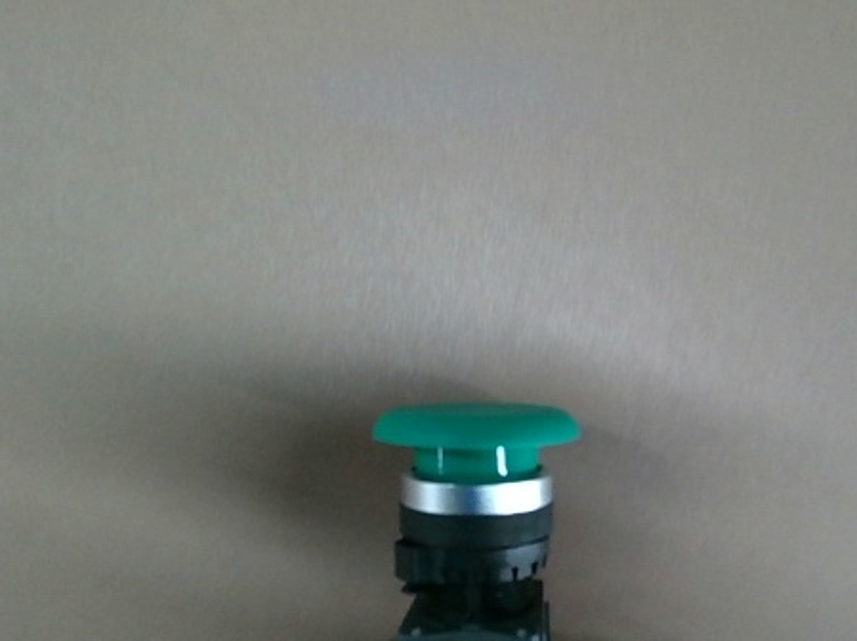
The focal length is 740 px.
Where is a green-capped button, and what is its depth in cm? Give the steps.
Position in the image: (462, 441)
Edges: (388, 443), (562, 443)
Apparent size = 562 − 388 = 174 px
Physical size ≈ 3.1 cm
Depth = focal length × physical size ÷ apparent size = 740 × 3.1 ÷ 174 = 13.2 cm
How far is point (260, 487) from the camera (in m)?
0.158
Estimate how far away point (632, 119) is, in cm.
15.7
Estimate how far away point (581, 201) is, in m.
0.158
